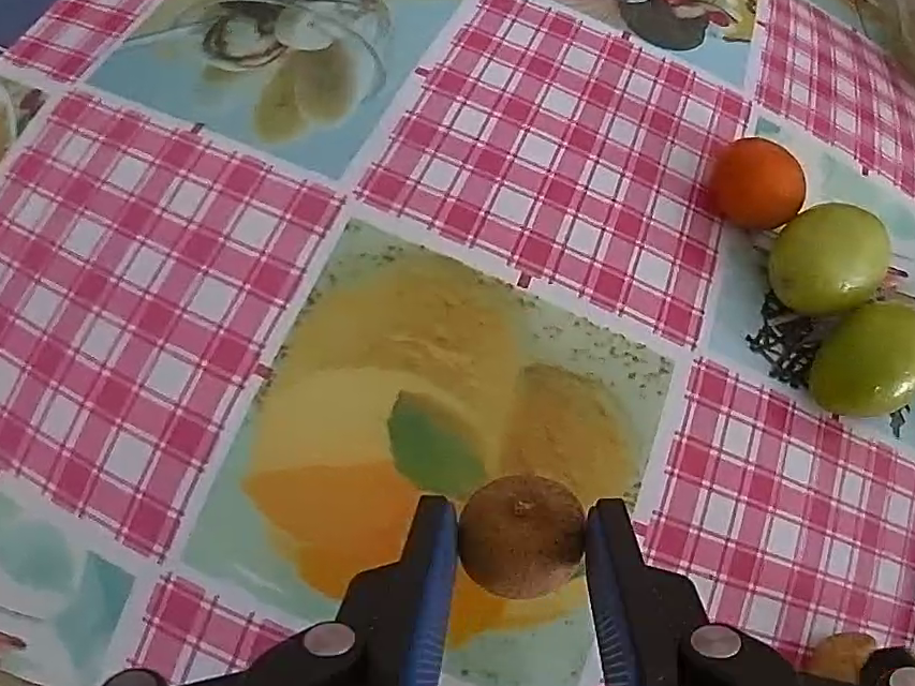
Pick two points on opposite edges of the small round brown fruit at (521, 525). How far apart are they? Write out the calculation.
Actual size ≈ 2.4 cm
Edge pixels: (521, 475), (521, 598)
Size in the image = 598 - 475 = 123 px
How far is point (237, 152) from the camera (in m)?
0.197
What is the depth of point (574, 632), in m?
0.171
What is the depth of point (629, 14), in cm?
26.0
